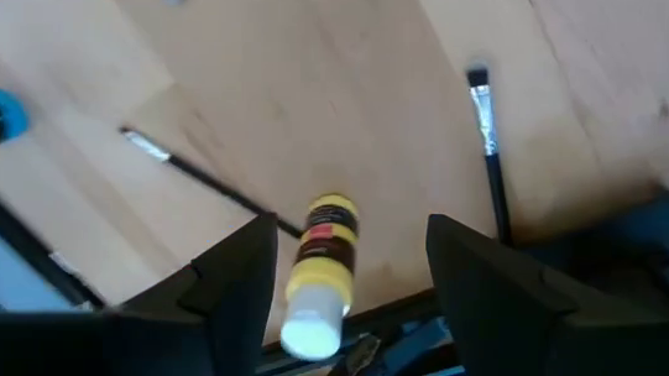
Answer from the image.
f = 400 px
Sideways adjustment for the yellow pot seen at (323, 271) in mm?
Left 8 mm.
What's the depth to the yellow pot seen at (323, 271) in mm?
Approx. 198 mm.
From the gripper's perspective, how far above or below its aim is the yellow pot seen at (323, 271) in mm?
Down 64 mm.
